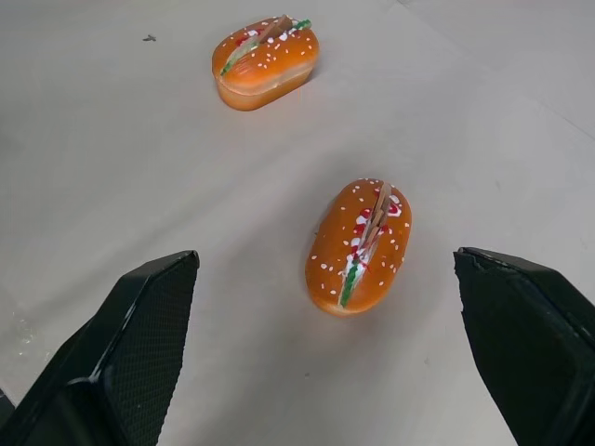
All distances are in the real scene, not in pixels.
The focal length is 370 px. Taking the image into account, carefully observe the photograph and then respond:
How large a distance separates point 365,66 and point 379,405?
0.822 feet

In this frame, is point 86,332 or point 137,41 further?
point 137,41

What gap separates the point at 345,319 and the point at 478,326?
114 mm

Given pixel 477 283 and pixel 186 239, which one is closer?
pixel 477 283

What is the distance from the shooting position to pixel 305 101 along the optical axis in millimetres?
268

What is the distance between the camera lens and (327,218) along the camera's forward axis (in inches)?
7.94

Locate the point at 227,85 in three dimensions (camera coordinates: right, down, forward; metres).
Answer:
(-0.044, -0.093, 0.242)

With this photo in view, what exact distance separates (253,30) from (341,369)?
0.716 ft

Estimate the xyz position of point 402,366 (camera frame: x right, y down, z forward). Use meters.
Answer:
(0.055, 0.072, 0.183)

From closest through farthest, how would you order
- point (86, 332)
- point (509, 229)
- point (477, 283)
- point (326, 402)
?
1. point (86, 332)
2. point (477, 283)
3. point (326, 402)
4. point (509, 229)

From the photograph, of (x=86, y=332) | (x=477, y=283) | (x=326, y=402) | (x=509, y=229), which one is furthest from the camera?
(x=509, y=229)

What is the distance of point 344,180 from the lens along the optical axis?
0.240 meters

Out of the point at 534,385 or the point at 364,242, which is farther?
the point at 364,242

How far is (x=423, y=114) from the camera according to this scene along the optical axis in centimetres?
28.1

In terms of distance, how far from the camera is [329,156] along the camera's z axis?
248mm

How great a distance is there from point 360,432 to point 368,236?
91 millimetres

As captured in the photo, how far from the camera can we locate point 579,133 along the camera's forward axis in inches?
11.88

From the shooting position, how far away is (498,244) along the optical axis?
8.98 inches

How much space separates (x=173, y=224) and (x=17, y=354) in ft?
0.303

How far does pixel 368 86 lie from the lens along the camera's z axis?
286mm

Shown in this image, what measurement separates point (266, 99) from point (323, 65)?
0.221 feet

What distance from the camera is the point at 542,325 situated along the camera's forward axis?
64 millimetres

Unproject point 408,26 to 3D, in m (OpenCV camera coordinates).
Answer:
(0.107, -0.183, 0.333)
